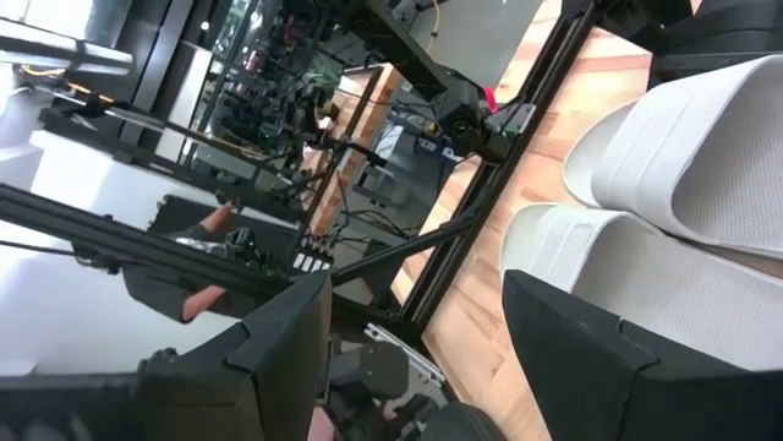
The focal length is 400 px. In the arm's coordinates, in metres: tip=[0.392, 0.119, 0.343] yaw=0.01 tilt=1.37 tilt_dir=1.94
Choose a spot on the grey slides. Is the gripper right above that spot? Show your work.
Grey slides: pixel (685, 184)
Spot straight below the gripper: right of the picture
Gap right in the picture ≈ 0.035 m (as if seen from straight overhead; perspective puts the point's pixel left of the landing spot)
Gap up in the picture ≈ 0.102 m
Picture right, in the arm's axes = (cos(yaw), sin(yaw)) = (cos(0.01), sin(0.01)) = (1.000, 0.010)
Picture up, in the arm's axes = (-sin(yaw), cos(yaw)) = (-0.010, 1.000)
Move = gap right × picture right + gap up × picture up = 0.035 × (1.000, 0.010) + 0.102 × (-0.010, 1.000) = (0.034, 0.102) m
Goal = tip + move = (0.392, 0.119) + (0.034, 0.102) = (0.426, 0.221) m
Length of the move = √(0.034² + 0.102²) = 0.108 m
Lined up (within 0.02 m)? 0.108 ≥ 0.02, so no
